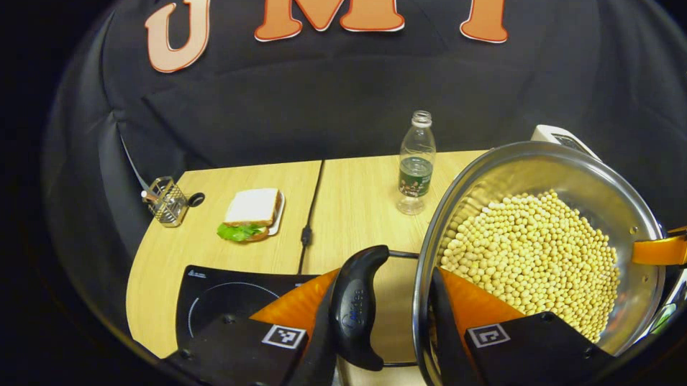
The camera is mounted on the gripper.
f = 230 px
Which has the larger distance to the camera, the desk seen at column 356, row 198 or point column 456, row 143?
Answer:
point column 456, row 143
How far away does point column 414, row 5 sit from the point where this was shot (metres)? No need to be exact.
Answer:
0.31 metres
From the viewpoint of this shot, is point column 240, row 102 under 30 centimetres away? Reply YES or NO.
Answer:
NO
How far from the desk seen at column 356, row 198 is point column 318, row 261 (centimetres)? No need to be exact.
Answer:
18 centimetres
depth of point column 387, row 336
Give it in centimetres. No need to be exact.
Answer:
26 centimetres
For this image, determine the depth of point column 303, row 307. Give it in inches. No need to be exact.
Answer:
4 inches
